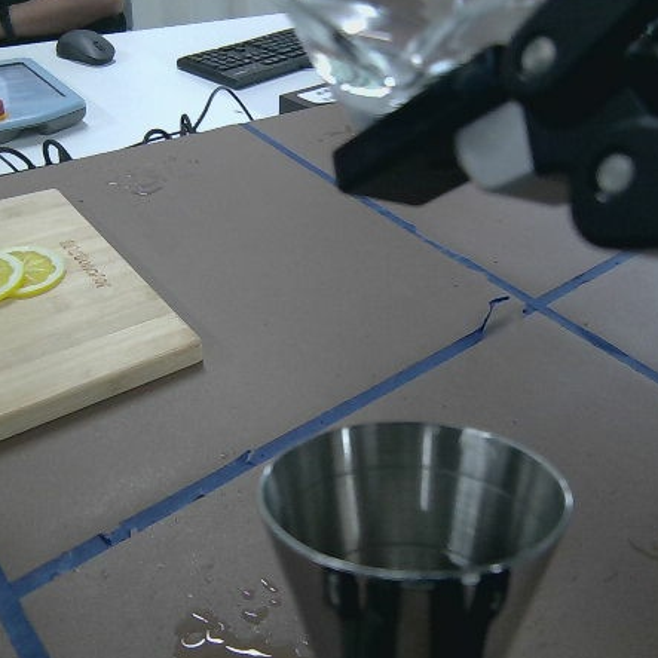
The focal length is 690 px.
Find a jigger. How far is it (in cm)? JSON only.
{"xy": [415, 532], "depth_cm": 14.0}
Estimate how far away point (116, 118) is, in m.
0.985
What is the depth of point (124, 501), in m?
0.351
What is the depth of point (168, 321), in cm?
44.2
